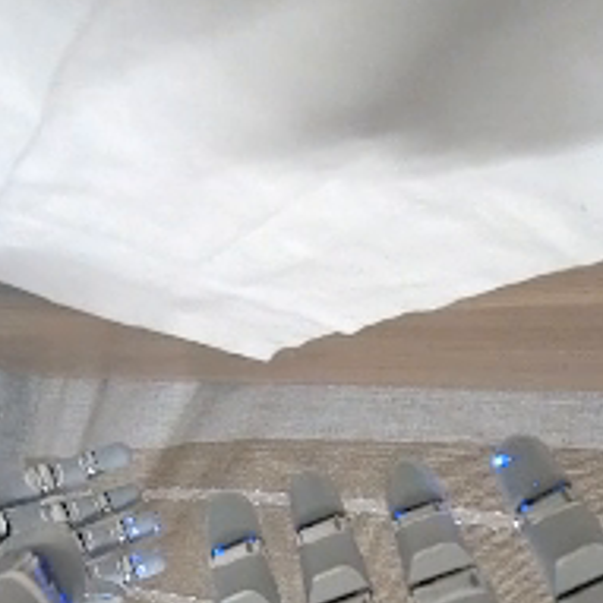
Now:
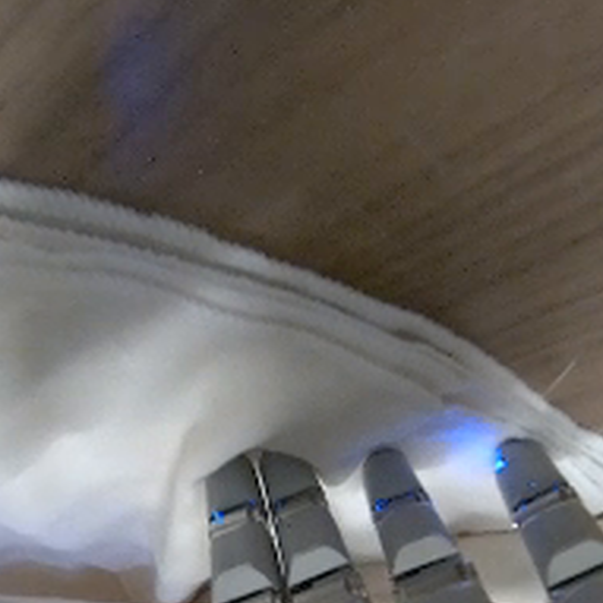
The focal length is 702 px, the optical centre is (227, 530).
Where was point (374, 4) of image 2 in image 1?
out of view
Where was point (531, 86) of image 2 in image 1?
out of view
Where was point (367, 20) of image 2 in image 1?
out of view
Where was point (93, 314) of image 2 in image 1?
out of view
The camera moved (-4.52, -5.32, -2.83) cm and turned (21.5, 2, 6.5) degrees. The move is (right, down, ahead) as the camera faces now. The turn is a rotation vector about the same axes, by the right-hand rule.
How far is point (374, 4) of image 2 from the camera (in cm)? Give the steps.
Match in image 1: out of view, so can't triangulate
Depth ≈ 9.4 cm
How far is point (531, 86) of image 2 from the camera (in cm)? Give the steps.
Match in image 1: out of view, so can't triangulate
Depth ≈ 10.2 cm
